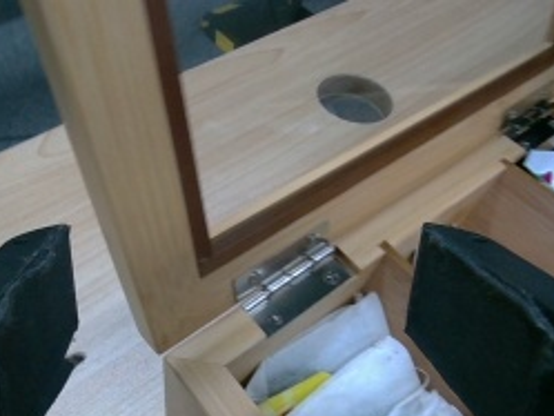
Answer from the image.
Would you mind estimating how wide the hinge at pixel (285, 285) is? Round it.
0.02 metres

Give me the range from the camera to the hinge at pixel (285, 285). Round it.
0.15 metres

